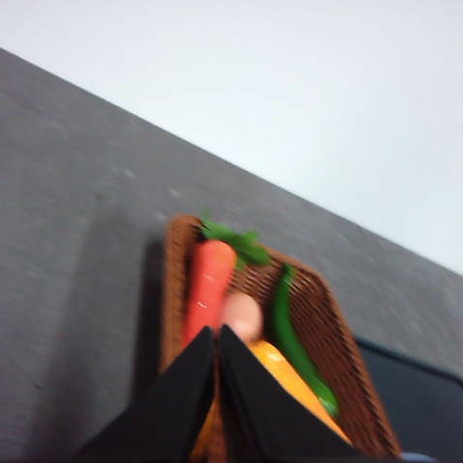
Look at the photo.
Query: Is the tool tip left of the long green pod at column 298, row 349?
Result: Yes.
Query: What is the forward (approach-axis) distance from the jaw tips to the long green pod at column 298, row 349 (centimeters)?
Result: Approx. 23.4 centimeters.
